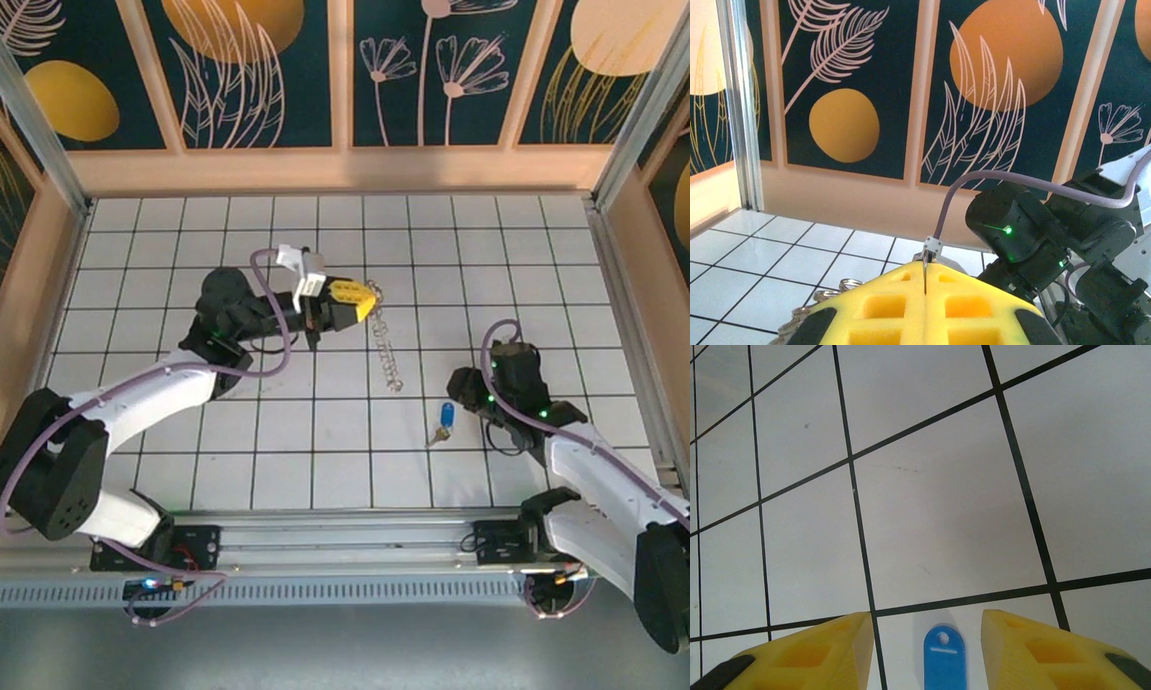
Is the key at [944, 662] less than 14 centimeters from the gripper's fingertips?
Yes.
